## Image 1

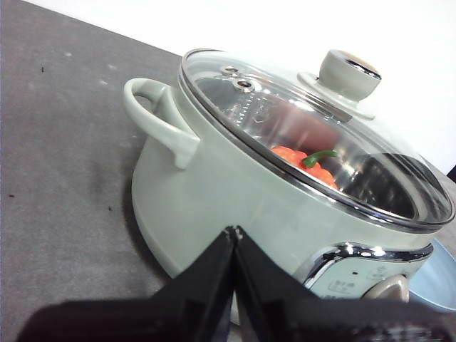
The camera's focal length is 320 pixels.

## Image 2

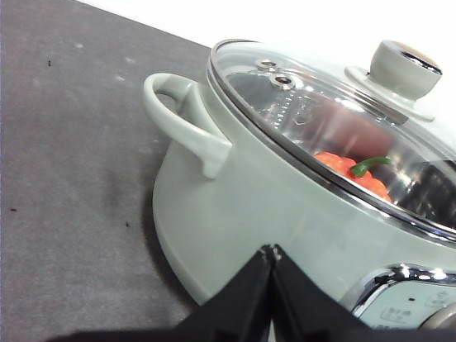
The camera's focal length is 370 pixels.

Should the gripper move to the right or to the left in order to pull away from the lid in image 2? left
